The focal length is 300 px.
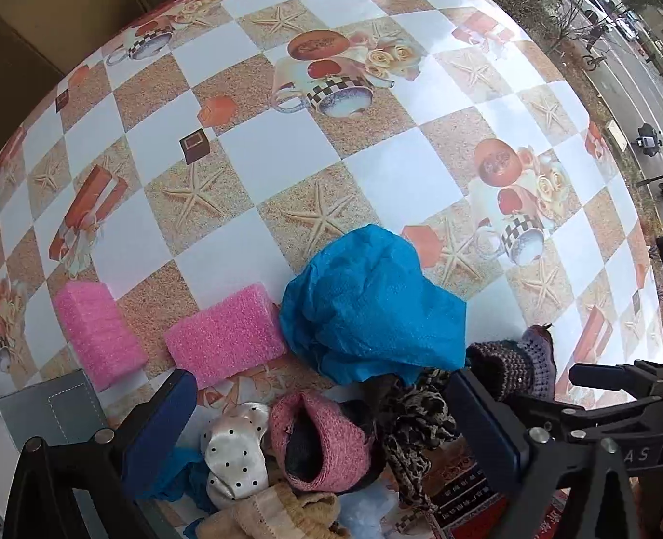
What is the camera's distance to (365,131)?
0.636 ft

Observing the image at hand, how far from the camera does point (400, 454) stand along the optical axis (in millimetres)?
120

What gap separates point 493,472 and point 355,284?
0.308 ft

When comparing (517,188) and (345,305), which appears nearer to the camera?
(345,305)

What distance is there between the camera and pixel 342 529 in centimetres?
11.5

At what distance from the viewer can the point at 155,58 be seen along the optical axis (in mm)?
185

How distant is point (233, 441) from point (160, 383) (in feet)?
0.26

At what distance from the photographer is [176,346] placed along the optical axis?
0.513 feet

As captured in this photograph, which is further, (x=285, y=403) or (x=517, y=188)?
(x=517, y=188)

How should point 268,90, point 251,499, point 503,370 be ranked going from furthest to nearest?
point 268,90
point 503,370
point 251,499

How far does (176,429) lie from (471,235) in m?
0.21

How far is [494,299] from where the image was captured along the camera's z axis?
0.19 m

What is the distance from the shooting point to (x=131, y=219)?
17.8 centimetres

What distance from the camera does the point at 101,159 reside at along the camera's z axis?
0.586 feet

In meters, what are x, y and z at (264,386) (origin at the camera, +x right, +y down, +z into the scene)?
(-0.043, 0.075, 0.178)

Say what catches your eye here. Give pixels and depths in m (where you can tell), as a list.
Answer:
- pink knit sock (322, 440): 0.120 m
- checkered tablecloth (290, 161): 0.189 m
- blue cloth (371, 301): 0.123 m
- beige cloth (275, 532): 0.095 m
- leopard-print scarf (412, 433): 0.130 m
- grey box (53, 407)

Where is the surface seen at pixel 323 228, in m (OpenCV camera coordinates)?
(-0.005, -0.026, 0.187)

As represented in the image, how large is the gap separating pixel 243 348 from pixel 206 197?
10.3 cm
